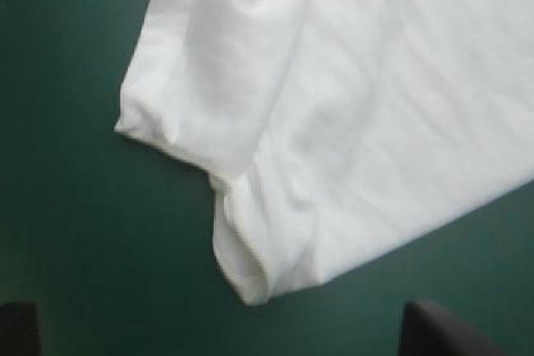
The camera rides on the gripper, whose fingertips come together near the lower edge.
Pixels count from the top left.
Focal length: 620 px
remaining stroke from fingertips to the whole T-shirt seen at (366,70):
19 centimetres
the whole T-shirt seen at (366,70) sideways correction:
7 centimetres to the right
